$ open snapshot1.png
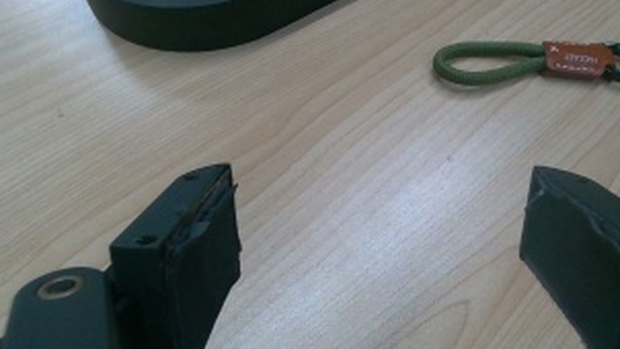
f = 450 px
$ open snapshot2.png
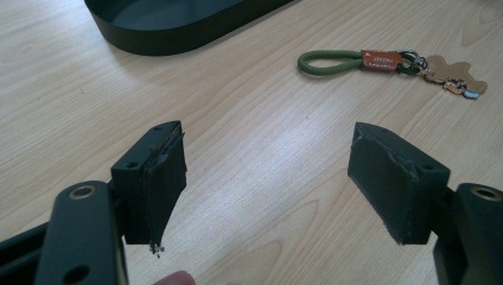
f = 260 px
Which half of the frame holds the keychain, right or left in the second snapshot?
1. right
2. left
1
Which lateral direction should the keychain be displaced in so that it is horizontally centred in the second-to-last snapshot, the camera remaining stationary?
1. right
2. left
2
